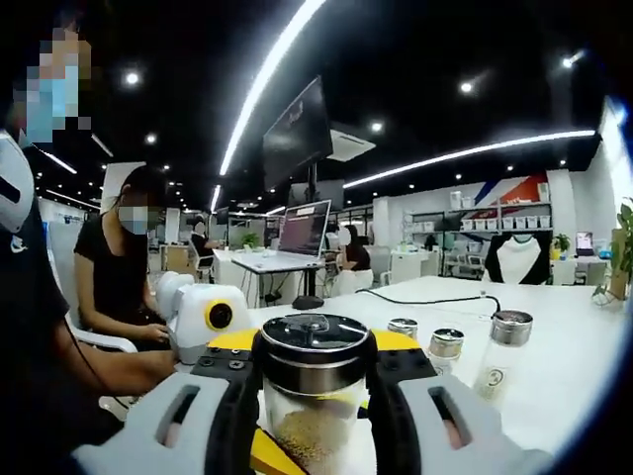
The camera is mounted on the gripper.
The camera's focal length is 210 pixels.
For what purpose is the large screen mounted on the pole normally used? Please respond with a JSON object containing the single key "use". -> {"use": "displaying images, video or information"}
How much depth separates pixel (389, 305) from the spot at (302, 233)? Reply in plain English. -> Depth-wise, the spot at (302, 233) exceeds pixel (389, 305) by 0.28 m.
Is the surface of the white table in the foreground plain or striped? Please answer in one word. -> Plain
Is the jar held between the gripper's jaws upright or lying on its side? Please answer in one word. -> Upright
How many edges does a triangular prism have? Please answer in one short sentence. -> A triangular prism has nine edges.
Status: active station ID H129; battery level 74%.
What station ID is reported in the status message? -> The reported station ID is H129.
